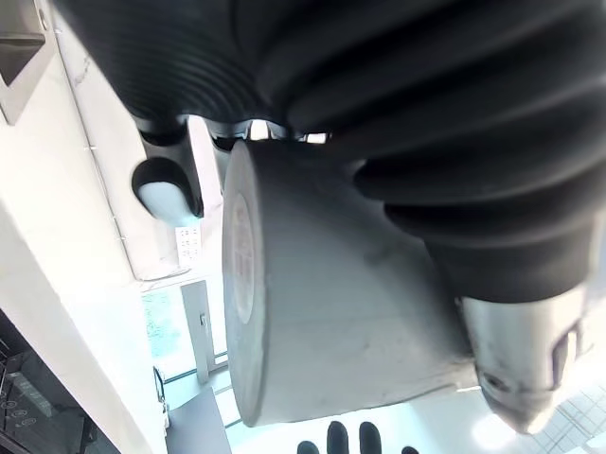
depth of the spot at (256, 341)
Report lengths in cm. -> 7.7
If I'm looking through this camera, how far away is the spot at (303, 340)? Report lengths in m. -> 0.072
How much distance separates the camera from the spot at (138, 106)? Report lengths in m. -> 0.081
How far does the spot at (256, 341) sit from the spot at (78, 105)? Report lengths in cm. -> 57.1
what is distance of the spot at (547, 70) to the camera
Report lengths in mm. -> 41
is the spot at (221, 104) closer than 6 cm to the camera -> no
